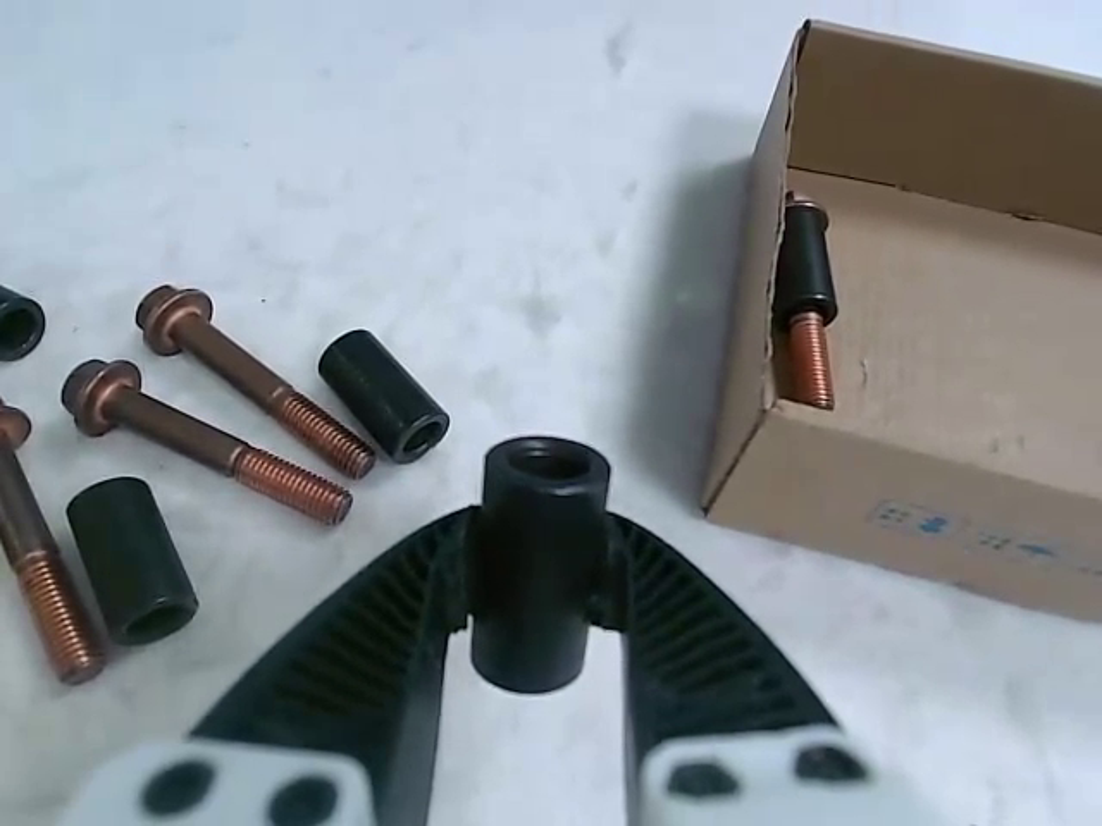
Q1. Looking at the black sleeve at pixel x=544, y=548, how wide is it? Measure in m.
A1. I'd say 0.024 m.

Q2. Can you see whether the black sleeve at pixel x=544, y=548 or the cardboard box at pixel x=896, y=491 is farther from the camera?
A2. The farther one is the cardboard box.

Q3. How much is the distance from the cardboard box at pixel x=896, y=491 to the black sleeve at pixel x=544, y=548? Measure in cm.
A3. Looks like 7.4 cm.

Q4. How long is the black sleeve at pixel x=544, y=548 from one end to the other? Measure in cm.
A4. around 4.0 cm

